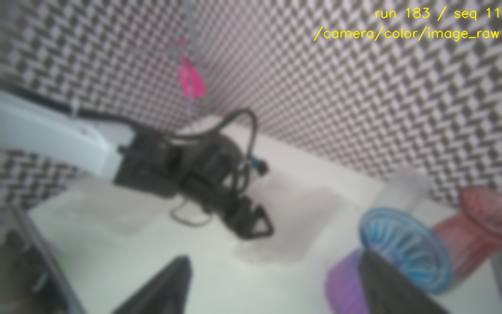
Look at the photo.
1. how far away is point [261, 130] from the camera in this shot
0.808m
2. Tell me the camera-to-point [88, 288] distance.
0.356m
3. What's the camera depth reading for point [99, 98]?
0.579m
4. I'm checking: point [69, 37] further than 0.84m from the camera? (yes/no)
No
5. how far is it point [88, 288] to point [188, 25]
0.833m
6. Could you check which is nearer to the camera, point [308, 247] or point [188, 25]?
Point [308, 247]
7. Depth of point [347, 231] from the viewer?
0.456m
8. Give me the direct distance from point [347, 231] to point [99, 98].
0.846m
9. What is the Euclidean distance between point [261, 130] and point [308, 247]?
0.516m
